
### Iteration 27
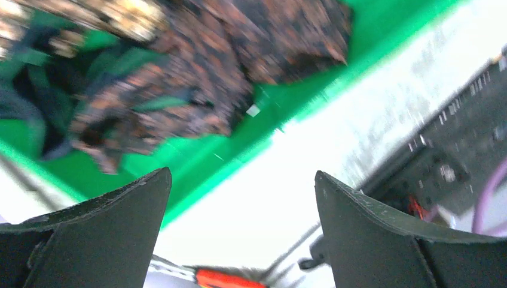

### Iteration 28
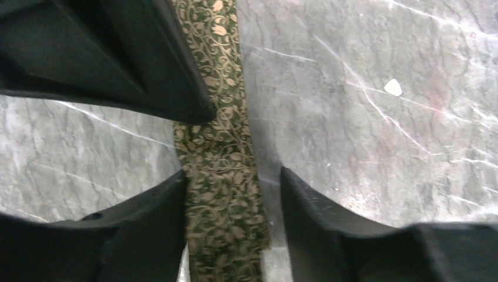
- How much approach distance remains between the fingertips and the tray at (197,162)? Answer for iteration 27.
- The approach-axis offset between the TCP and the tray at (197,162) is 0.083 m.
